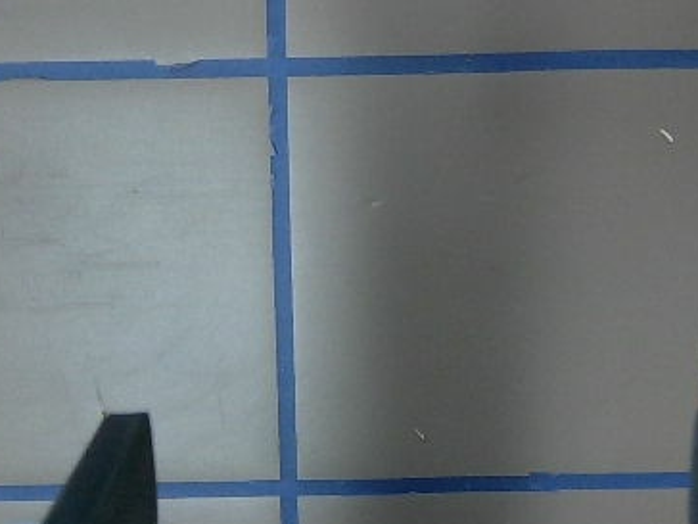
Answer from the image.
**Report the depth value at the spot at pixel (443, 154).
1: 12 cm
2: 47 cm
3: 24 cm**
2

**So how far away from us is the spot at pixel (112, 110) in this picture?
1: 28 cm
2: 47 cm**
2

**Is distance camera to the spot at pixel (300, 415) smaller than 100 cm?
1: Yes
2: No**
1

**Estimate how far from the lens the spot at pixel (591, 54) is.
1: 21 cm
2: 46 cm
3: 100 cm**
2

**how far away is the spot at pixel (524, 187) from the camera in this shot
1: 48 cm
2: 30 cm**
1

